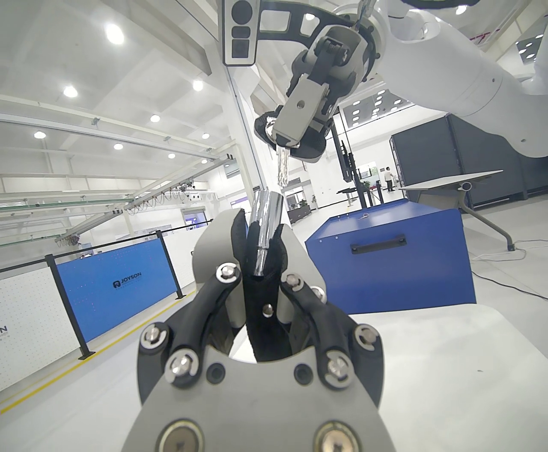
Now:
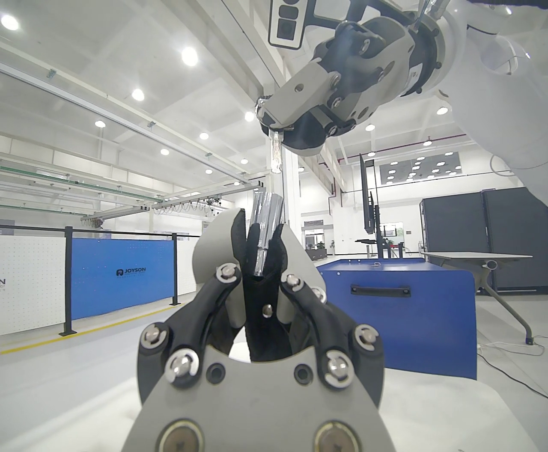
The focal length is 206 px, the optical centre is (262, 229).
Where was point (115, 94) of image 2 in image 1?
[46, 99]
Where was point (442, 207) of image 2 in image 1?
[411, 139]
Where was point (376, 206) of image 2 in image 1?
[350, 154]
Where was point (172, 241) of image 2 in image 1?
[158, 239]
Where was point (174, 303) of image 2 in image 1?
[179, 296]
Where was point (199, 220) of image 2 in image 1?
[177, 208]
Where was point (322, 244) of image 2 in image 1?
[304, 201]
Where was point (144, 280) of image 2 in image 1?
[143, 284]
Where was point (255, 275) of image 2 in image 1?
moved
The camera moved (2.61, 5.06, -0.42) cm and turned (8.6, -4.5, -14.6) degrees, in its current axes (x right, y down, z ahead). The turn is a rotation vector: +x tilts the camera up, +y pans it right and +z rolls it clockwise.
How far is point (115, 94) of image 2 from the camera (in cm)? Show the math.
Same point in image 1: (46, 99)
Lens distortion: too large to triangulate
Estimated depth ≈ 367.4 cm
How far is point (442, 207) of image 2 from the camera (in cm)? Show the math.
Same point in image 1: (411, 139)
Lens distortion: too large to triangulate
Estimated depth ≈ 304.3 cm
